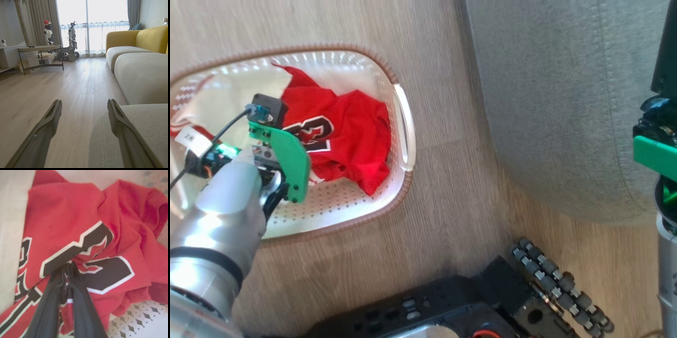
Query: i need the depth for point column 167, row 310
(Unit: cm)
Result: 14.8
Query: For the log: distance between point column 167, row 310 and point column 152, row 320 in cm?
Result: 2.2
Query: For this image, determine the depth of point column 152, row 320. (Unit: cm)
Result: 14.6
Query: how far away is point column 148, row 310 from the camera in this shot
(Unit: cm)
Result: 15.5
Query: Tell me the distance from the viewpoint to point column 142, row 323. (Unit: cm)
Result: 14.7
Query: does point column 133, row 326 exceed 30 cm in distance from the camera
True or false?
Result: False
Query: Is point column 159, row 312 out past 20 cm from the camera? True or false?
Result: False
